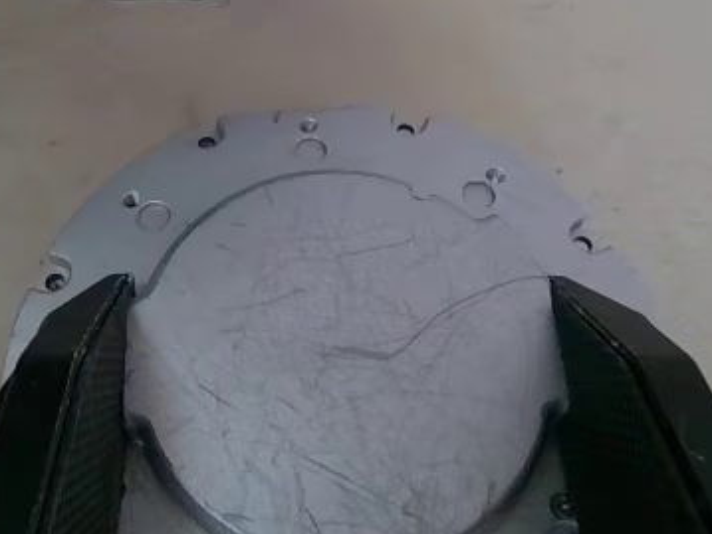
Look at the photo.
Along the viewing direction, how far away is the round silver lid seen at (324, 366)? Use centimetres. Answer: 9.8 centimetres
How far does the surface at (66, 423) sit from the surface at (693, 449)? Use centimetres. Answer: 5.9 centimetres
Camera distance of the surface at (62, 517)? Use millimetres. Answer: 68 millimetres
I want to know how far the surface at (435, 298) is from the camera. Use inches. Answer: 4.1 inches
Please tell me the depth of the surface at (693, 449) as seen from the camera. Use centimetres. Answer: 7.9 centimetres
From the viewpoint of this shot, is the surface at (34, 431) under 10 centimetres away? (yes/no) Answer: yes
